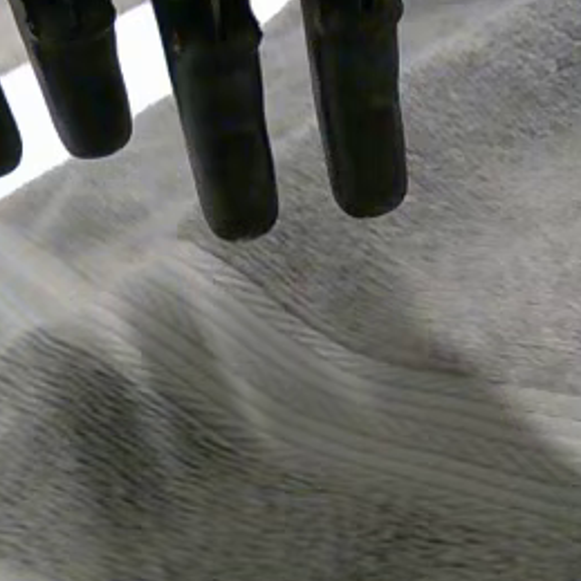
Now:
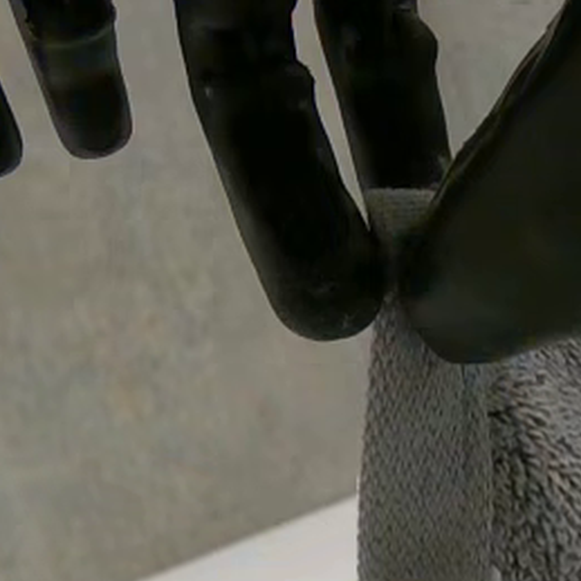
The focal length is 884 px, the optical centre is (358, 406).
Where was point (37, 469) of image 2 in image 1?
out of view
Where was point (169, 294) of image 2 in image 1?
out of view
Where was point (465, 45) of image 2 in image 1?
out of view
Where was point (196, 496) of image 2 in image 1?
out of view
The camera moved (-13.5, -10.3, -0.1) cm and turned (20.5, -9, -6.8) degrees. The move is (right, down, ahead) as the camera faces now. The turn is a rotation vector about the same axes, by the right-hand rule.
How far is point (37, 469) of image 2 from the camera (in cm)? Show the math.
In image 1: out of view, so can't triangulate
Depth by eye ≈ 72.0 cm
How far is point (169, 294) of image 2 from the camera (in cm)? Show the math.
In image 1: out of view, so can't triangulate
Depth by eye ≈ 71.7 cm
